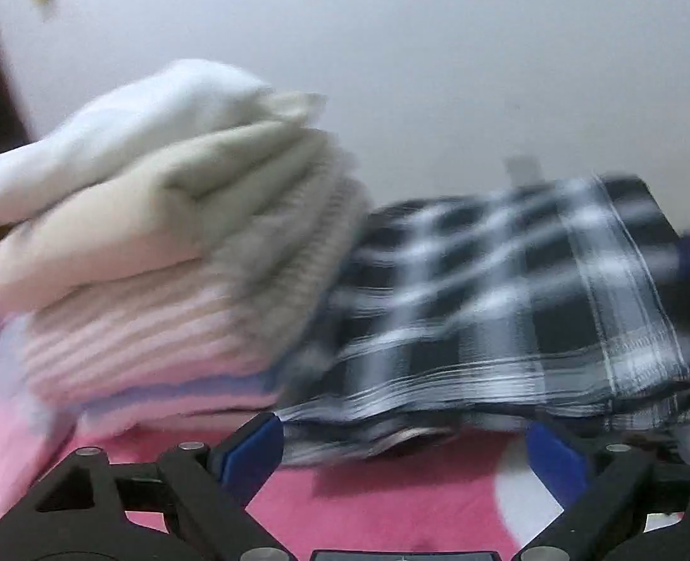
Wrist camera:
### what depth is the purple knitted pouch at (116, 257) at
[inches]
I don't see any purple knitted pouch in this image.

### Distance of the spot at pixel (234, 542) from the lens? [inches]
~2.4 inches

### Find the pink bedspread. Give the pixel, then the depth in inches.
(390, 502), 7.8 inches

### When you look at this picture and think about how far things are from the camera, which would you say is nearer, the spot at pixel (373, 277) or the spot at pixel (510, 372)?
the spot at pixel (510, 372)

